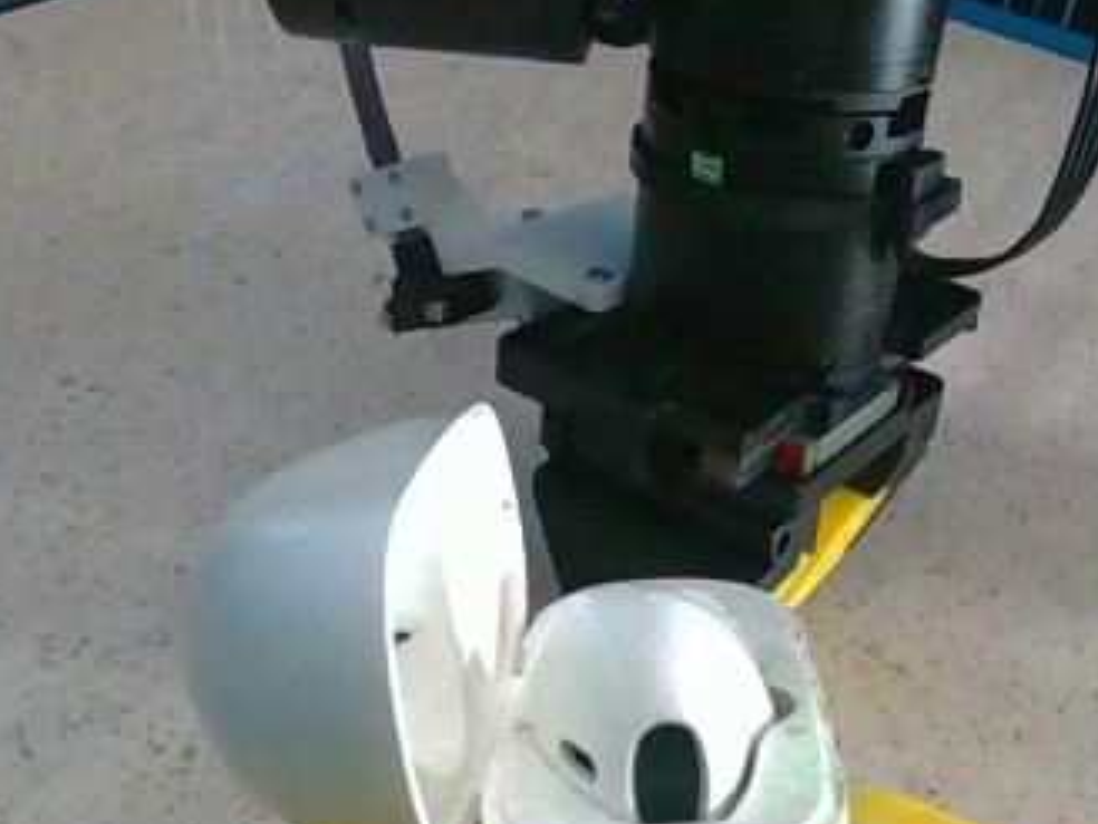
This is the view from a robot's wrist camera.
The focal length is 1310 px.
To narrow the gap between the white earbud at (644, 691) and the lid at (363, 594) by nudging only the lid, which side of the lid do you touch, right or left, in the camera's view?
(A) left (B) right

(A)

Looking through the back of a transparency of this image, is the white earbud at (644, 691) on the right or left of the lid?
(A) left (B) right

(A)

